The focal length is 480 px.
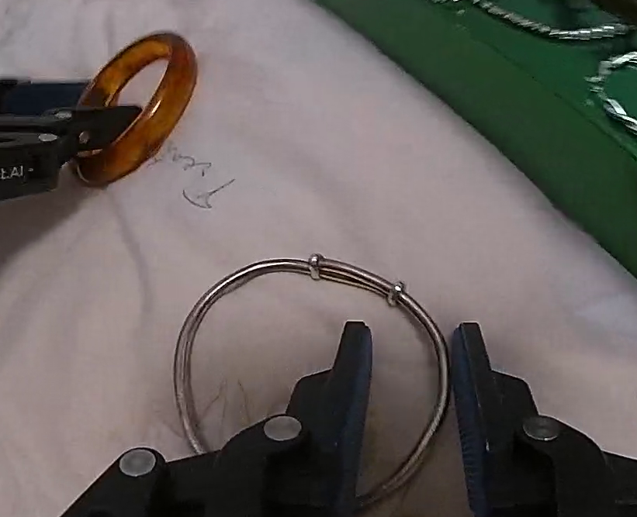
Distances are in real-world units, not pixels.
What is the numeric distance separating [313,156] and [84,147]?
88 mm

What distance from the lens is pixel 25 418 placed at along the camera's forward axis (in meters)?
0.129

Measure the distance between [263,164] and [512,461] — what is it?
109mm

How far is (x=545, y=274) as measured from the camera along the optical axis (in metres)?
0.104

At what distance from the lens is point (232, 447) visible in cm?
7.2

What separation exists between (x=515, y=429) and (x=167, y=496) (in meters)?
0.059

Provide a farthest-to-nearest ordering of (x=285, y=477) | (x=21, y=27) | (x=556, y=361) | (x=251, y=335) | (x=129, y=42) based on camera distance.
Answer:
(x=21, y=27) → (x=129, y=42) → (x=251, y=335) → (x=556, y=361) → (x=285, y=477)

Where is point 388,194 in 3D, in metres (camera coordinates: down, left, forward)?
(-0.017, -0.019, 0.126)

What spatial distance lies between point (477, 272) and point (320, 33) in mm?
112

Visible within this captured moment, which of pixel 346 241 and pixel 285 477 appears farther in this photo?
pixel 346 241

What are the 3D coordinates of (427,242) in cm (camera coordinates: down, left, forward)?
(-0.4, -2.7, 11.7)

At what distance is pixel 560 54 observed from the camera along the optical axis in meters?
0.133

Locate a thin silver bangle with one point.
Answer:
(316, 263)

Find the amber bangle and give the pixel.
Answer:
[174,74]

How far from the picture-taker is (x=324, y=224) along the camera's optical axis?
128 millimetres

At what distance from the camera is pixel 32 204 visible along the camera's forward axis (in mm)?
176

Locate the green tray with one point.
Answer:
(478, 72)

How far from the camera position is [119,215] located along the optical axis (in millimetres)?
154

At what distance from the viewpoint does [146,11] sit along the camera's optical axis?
0.732 feet

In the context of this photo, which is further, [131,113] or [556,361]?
[131,113]
